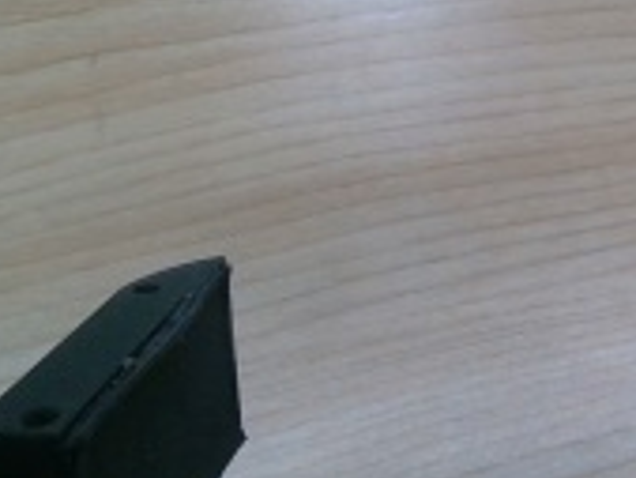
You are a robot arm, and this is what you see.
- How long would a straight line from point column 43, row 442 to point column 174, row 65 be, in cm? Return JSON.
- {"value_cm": 12.0}
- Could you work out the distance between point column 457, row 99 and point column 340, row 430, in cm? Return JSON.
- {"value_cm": 7.7}
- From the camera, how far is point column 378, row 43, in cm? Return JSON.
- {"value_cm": 18.0}
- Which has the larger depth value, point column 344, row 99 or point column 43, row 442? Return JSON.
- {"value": "point column 344, row 99"}
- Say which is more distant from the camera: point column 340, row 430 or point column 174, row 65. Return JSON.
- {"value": "point column 174, row 65"}
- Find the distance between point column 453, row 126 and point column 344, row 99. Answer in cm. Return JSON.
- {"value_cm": 2.3}
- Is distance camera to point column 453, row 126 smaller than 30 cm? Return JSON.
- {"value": true}
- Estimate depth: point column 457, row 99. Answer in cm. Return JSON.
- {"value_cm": 17.2}
